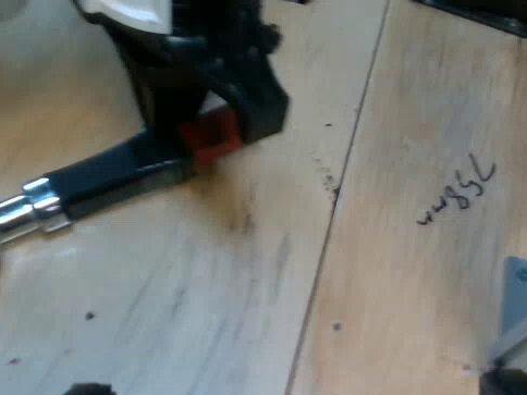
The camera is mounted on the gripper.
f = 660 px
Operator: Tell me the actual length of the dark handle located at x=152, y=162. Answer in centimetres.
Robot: 6.7 cm.
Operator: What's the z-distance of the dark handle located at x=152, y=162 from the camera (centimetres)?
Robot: 33.5 cm.
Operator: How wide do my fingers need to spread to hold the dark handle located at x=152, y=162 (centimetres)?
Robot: 2.5 cm.
